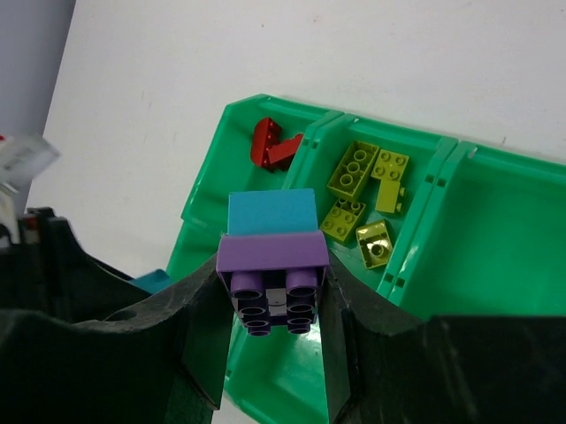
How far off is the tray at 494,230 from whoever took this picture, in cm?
32.7 cm

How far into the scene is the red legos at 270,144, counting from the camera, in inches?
16.8 in

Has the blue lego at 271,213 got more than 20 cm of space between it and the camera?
no

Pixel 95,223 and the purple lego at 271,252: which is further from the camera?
pixel 95,223

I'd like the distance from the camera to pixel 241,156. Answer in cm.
43.2 cm

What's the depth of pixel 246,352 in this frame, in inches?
13.9 in

